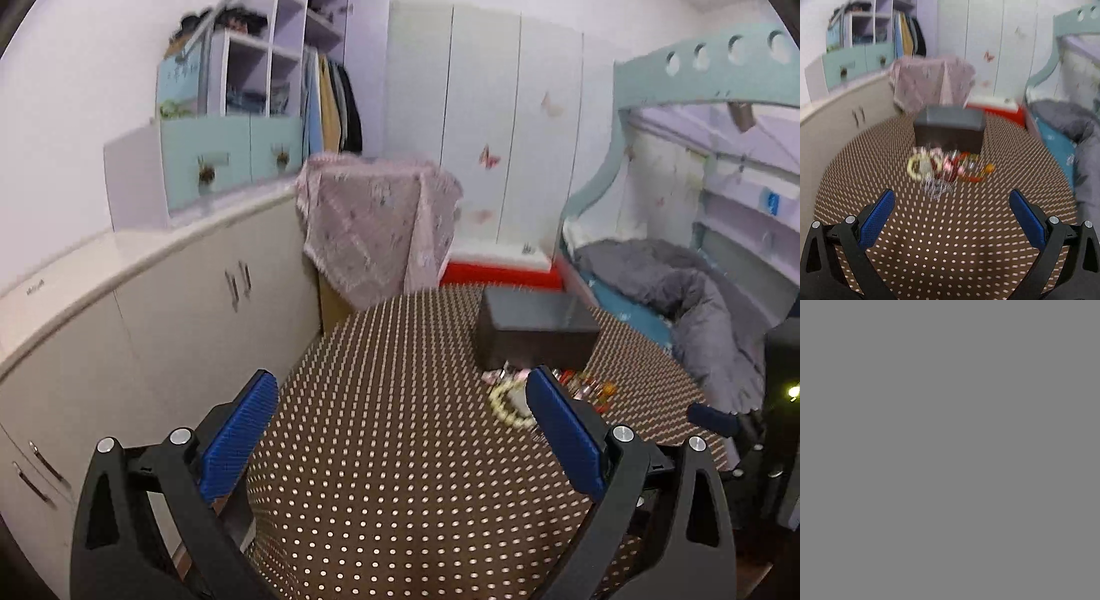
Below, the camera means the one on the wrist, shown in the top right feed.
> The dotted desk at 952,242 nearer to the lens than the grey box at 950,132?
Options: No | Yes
Yes
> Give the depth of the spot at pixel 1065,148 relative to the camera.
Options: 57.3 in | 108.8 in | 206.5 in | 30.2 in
30.2 in
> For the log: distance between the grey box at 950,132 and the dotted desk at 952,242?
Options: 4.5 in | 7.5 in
7.5 in
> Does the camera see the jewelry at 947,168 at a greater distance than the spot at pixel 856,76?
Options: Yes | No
No
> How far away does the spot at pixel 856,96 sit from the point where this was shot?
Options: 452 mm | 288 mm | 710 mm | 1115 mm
710 mm
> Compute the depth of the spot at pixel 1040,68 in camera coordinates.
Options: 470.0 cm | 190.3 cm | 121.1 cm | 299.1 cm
121.1 cm
